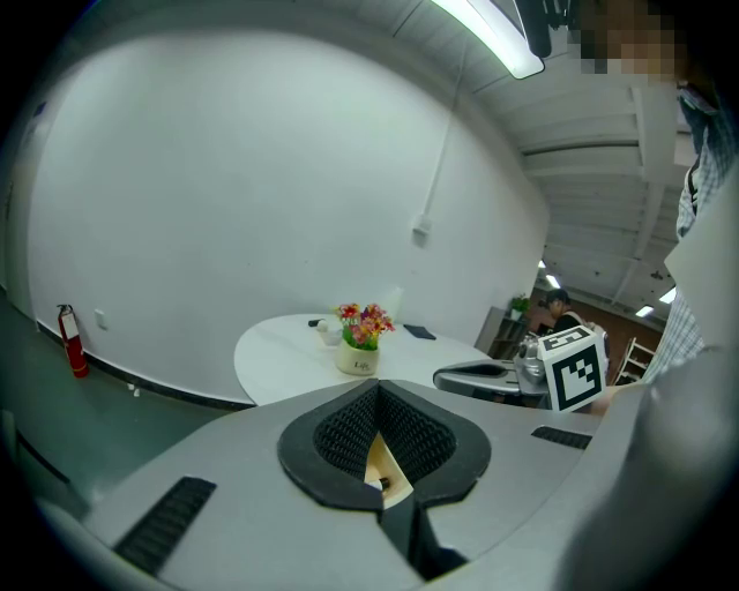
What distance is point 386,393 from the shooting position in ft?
0.310

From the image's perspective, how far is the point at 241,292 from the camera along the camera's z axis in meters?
0.673

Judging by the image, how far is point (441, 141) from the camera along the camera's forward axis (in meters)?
0.818

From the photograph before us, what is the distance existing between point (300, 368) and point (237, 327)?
1.780 ft

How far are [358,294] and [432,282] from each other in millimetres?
480

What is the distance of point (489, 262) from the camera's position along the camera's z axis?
123.8 cm

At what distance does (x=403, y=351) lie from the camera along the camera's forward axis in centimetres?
70.0

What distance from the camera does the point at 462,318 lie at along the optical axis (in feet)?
4.163

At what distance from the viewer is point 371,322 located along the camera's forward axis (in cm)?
41.8

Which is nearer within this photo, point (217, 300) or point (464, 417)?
point (464, 417)

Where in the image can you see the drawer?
(382, 469)

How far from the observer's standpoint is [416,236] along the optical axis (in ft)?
3.036

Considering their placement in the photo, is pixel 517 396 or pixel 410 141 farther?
pixel 410 141

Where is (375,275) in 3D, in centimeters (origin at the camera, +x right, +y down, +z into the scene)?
(1.1, -10.3, 89.8)

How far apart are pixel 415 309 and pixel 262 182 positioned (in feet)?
3.374

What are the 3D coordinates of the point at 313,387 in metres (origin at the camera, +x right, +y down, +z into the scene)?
(-0.139, 0.214, 0.366)

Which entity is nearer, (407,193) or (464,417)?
(464,417)

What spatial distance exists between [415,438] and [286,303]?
0.813m
